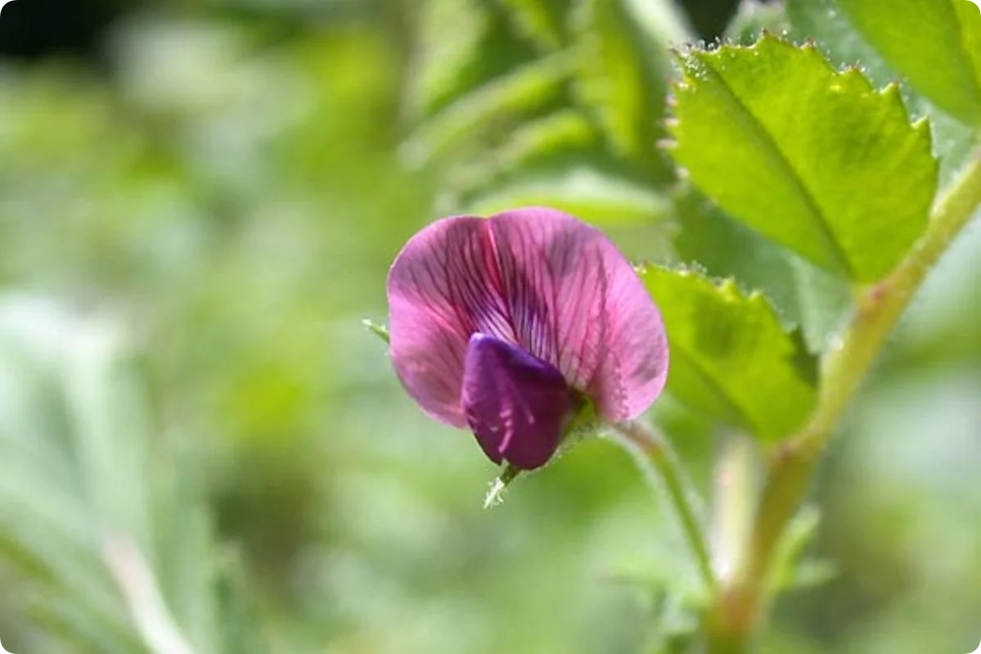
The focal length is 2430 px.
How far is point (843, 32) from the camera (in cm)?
10.0
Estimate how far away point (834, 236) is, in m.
0.101
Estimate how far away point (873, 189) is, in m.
0.097
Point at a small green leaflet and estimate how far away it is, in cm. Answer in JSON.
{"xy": [804, 153], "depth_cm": 9.6}
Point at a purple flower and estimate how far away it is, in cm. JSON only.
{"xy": [523, 329], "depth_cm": 8.7}
